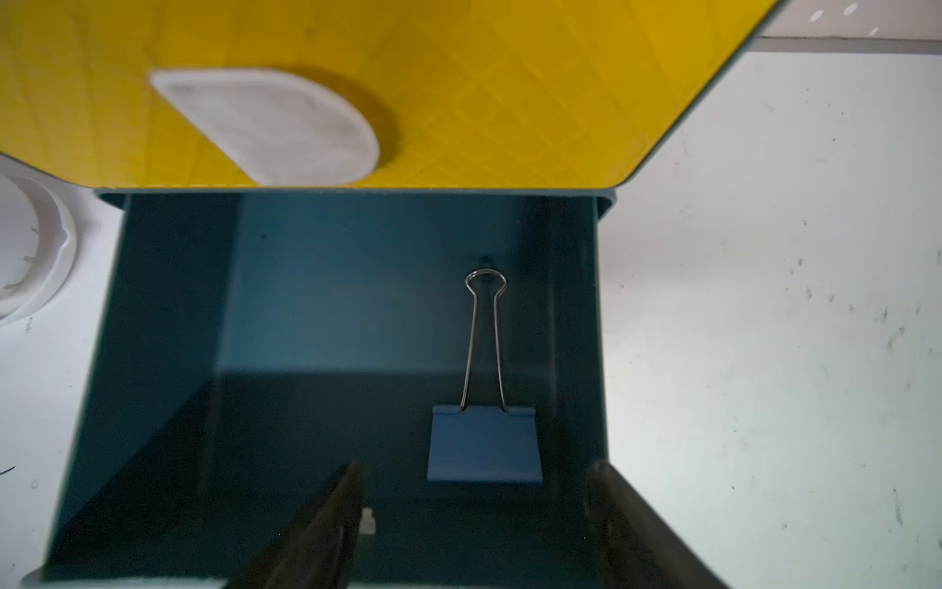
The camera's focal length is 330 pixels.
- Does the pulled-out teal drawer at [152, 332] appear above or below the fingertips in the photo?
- above
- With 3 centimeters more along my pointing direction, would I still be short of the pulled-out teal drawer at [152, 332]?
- yep
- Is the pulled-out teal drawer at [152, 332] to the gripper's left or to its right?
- left
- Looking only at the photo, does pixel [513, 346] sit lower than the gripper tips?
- nope
